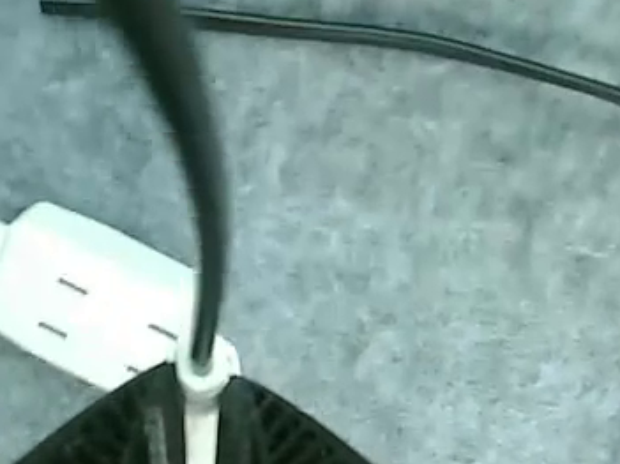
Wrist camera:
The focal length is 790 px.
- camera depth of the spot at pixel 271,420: 0.116m
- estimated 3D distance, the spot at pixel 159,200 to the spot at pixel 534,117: 0.083m
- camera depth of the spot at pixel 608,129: 0.176m
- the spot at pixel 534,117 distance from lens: 0.174m
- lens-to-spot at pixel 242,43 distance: 0.166m
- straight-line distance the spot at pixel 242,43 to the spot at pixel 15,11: 0.047m
